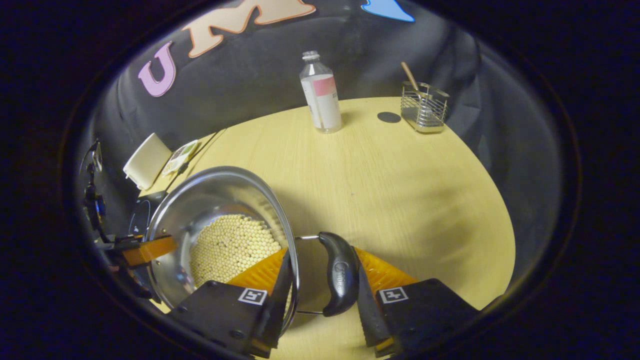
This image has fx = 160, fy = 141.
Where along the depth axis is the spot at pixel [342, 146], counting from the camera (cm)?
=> 27.7cm
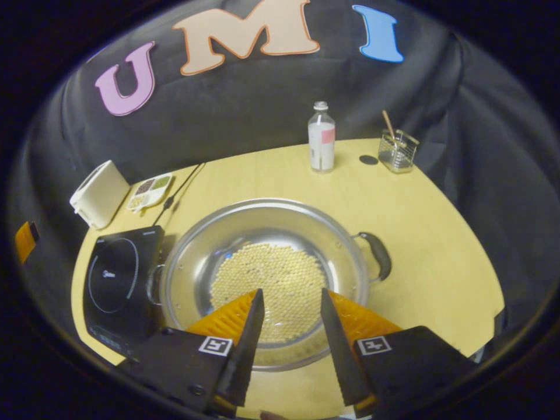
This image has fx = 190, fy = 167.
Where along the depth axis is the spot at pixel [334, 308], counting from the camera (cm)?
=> 10.5cm
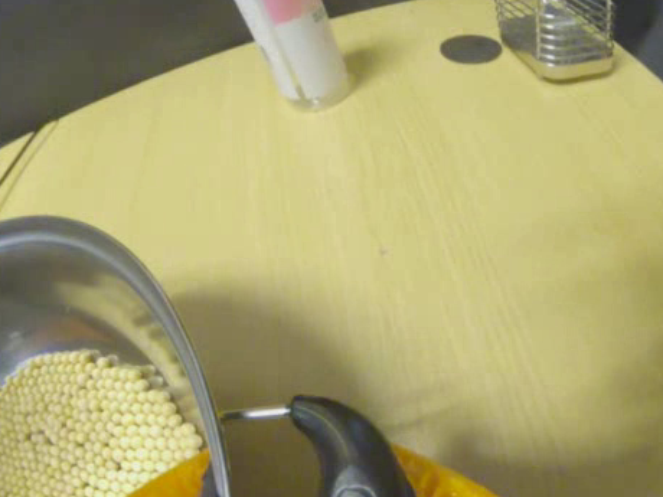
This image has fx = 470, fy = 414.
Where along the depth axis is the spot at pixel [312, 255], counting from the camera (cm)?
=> 27.6cm
